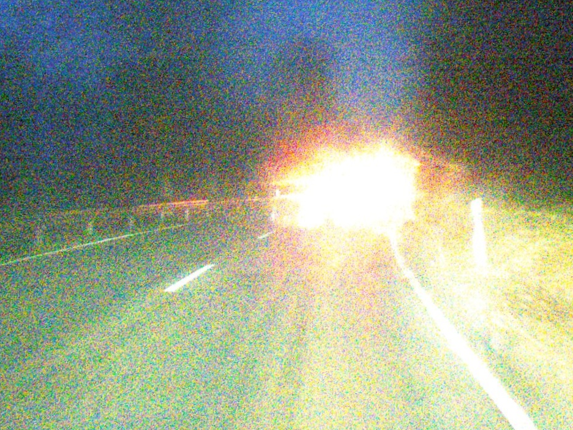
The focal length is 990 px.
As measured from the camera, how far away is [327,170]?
103ft

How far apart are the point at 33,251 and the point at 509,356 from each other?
1480 centimetres

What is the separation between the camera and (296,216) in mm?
31270

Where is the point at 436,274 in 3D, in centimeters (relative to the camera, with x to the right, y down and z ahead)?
(232, 87, 1526)

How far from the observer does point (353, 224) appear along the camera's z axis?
31.2m

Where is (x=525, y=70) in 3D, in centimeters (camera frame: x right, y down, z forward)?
(847, -486, 3457)

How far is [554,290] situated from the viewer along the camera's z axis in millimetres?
11653

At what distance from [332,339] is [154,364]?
2.02 metres

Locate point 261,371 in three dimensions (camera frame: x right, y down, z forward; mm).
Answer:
(-197, 1198, 8038)

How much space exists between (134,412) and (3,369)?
65.9 inches

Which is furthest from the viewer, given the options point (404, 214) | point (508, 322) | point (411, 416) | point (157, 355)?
point (404, 214)

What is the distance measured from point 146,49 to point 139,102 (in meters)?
2.39

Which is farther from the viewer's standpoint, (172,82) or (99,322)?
(172,82)

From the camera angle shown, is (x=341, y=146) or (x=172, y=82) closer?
(x=341, y=146)

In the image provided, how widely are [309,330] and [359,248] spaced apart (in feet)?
70.2

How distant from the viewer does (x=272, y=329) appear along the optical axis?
33.6 ft

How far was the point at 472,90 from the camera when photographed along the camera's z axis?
1871 inches

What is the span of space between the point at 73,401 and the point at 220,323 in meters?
3.72

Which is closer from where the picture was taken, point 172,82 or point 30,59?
point 30,59

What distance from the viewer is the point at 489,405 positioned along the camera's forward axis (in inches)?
273

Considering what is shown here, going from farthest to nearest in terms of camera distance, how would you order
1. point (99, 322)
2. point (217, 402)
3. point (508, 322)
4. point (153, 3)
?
point (153, 3) > point (99, 322) > point (508, 322) > point (217, 402)

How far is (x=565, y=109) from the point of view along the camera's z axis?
2762cm

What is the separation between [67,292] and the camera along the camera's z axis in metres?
13.1
